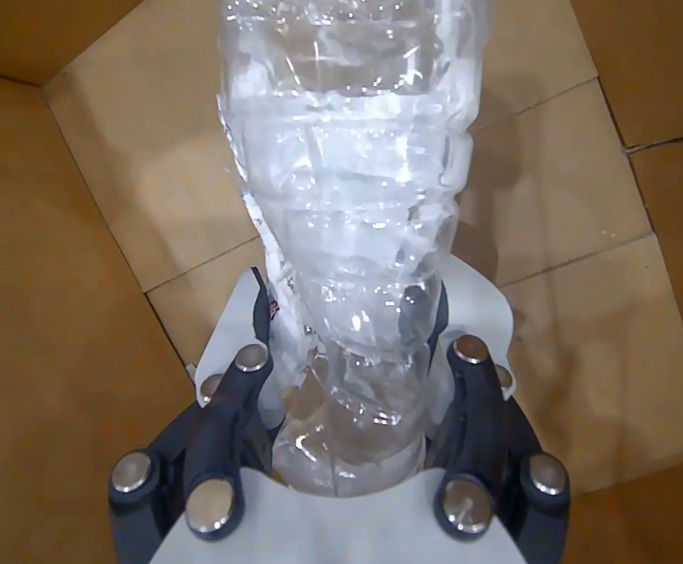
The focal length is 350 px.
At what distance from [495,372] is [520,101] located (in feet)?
0.348

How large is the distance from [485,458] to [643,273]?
0.119m

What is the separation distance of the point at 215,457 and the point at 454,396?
0.154 ft

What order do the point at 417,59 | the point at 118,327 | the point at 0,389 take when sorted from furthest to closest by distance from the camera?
the point at 118,327, the point at 0,389, the point at 417,59

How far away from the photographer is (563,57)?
4.48 inches

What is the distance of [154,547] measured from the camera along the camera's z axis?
0.066m

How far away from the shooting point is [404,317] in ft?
0.263

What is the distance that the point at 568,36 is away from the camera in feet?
0.364

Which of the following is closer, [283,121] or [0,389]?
[283,121]

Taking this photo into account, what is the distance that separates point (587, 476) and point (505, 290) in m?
0.101

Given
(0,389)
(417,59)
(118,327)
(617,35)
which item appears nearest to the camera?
(417,59)

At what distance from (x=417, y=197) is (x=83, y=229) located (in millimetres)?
163

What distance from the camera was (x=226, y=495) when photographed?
0.211 feet

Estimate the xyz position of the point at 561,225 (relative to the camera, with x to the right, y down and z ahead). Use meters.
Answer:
(0.087, -0.021, 0.131)

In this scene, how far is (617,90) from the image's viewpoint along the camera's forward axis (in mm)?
103

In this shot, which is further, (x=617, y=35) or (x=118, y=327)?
(x=118, y=327)

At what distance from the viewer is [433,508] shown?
0.203 feet

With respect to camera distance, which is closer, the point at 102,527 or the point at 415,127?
the point at 415,127

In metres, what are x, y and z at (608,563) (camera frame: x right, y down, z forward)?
(0.110, 0.118, 0.138)

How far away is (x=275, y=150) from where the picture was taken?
0.074m

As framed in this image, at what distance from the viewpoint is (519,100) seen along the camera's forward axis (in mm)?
121

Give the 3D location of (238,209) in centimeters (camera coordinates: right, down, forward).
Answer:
(-4.7, -3.1, 16.1)

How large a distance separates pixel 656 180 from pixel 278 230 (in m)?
0.126
